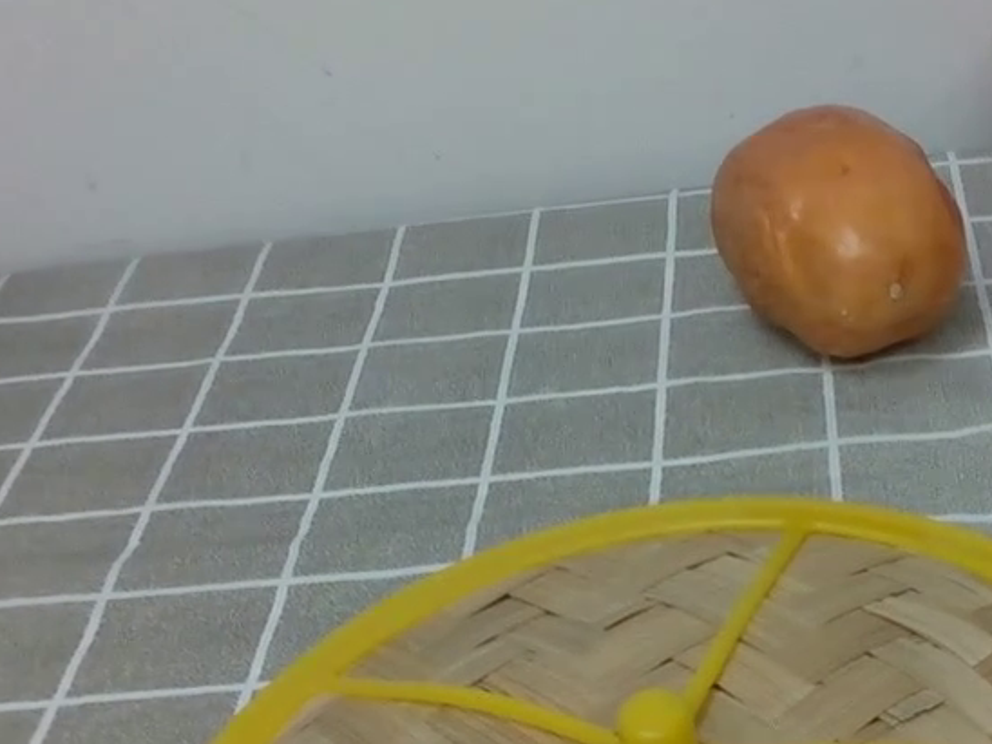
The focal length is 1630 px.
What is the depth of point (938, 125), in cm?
55.3
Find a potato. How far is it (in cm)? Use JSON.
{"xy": [837, 218], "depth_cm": 42.5}
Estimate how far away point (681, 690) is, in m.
0.337
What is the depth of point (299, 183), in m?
0.561
